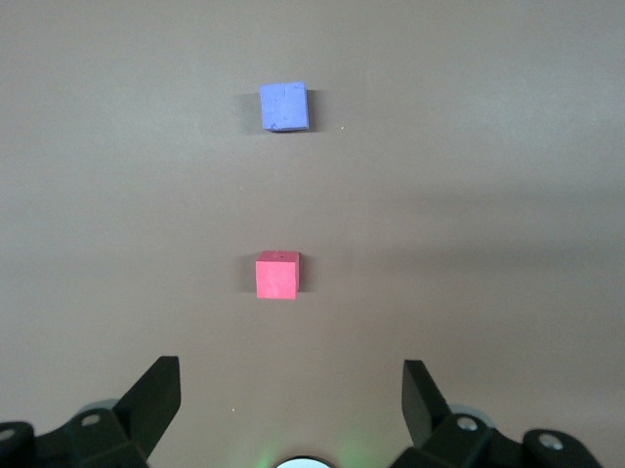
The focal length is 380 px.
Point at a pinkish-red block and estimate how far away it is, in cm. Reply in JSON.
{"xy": [276, 265], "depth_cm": 56.4}
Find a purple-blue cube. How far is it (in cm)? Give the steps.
Position in the image: (283, 99)
Edges: (282, 82), (286, 131)
Span in the image = √((286 - 282)² + (131 - 82)²) = 49 px
True span ≈ 6.4 cm
Distance from the camera = focal length · true span / span in the image = 380 · 6.4 / 49 = 49.6 cm
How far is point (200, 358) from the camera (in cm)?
66.9
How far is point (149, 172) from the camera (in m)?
0.598
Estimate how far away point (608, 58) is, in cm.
53.6
